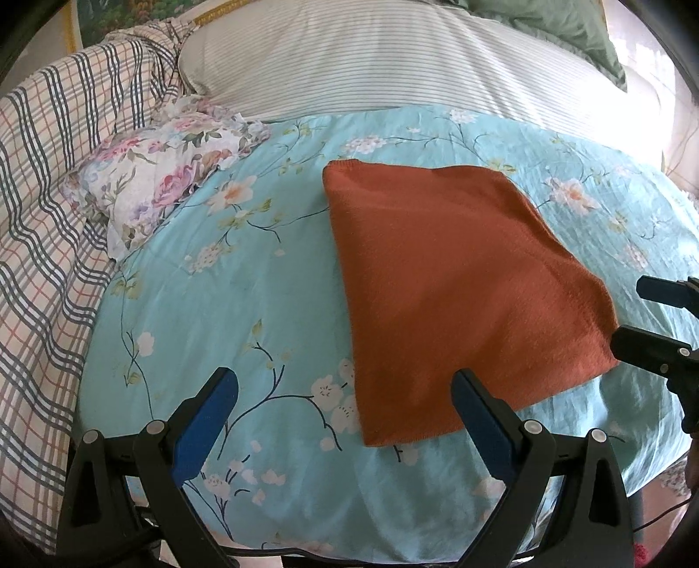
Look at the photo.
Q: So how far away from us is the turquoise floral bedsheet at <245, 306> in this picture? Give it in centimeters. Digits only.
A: 25.2
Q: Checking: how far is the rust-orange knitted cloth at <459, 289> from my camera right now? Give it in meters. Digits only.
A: 0.191
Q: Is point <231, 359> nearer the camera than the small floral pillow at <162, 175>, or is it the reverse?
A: point <231, 359>
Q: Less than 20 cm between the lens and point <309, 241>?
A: nope
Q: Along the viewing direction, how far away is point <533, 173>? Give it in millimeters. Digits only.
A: 327
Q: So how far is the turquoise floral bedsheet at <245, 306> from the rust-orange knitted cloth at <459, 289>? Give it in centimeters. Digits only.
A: 19.4
